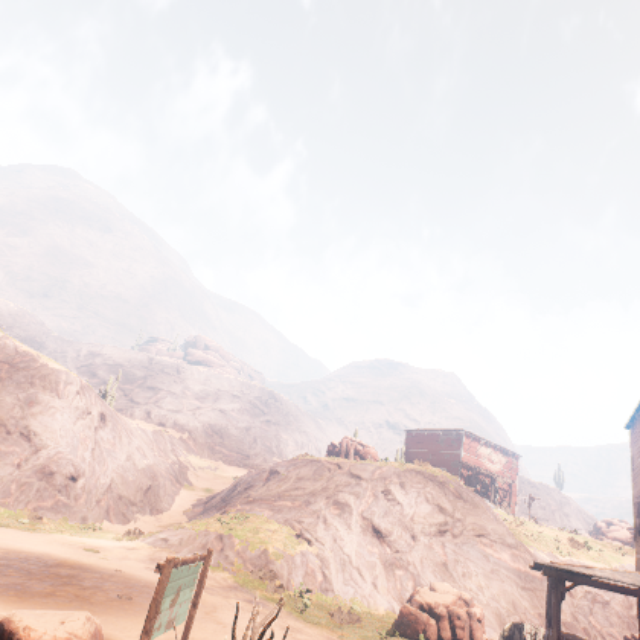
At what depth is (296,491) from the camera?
114 ft

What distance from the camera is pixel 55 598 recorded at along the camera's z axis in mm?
14879

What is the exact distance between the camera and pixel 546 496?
6838 cm

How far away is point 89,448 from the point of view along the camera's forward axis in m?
36.1

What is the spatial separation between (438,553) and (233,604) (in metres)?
14.3

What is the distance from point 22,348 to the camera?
3984cm

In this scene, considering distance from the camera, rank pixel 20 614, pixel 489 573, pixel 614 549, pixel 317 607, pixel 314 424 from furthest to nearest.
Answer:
pixel 314 424 → pixel 614 549 → pixel 489 573 → pixel 317 607 → pixel 20 614

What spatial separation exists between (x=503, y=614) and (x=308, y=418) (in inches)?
2107

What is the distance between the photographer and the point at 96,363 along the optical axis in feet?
236

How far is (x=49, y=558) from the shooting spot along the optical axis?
20.4m

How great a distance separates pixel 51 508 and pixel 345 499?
698 inches

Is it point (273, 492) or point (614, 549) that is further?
point (614, 549)

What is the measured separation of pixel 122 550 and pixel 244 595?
7.84m

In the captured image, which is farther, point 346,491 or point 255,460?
point 255,460

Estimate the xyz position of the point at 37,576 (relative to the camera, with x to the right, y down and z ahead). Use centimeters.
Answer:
(-904, 821, 1691)

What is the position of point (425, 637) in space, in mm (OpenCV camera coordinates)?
(4113, 12059, 19280)

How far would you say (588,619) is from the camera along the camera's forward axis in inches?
1157

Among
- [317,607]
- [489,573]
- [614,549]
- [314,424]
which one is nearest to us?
[317,607]

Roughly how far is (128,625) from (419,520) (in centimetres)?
2126

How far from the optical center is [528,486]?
69.3m

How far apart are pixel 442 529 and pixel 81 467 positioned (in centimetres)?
2403

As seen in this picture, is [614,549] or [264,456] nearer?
[614,549]

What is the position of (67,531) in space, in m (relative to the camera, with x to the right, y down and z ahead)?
(-14.03, 11.74, 29.15)
